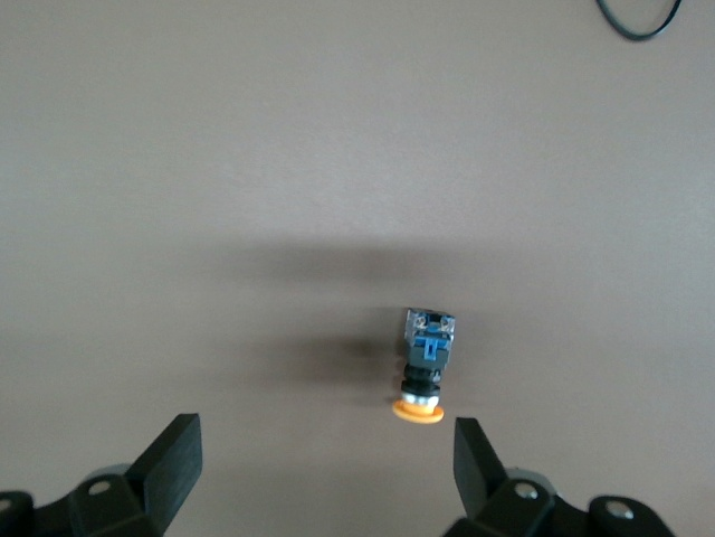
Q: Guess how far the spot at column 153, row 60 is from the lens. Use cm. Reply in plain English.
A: Looks like 31.8 centimeters.
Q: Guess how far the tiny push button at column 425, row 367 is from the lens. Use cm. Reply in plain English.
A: Looks like 31.7 centimeters.
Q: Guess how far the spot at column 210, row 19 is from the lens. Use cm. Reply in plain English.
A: Looks like 31.6 centimeters.
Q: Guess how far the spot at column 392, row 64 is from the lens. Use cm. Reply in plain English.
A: Looks like 32.1 centimeters.
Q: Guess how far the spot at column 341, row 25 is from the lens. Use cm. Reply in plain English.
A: Looks like 31.7 centimeters.
